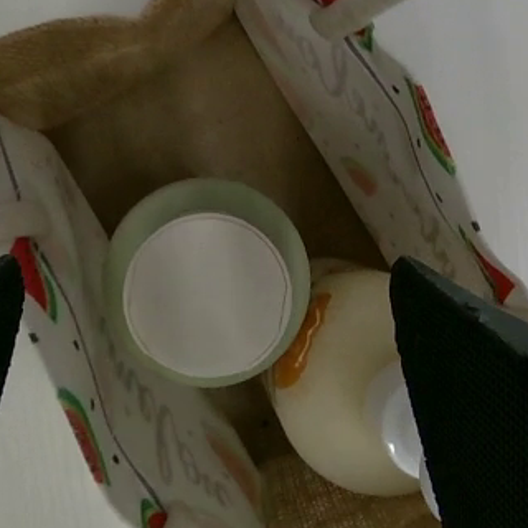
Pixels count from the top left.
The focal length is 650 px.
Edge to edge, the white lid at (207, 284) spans 4.8 centimetres.
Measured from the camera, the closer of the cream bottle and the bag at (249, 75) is the cream bottle.
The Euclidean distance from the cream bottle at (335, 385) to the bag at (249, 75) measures 18.1 centimetres.
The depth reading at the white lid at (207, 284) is 18.4 centimetres.
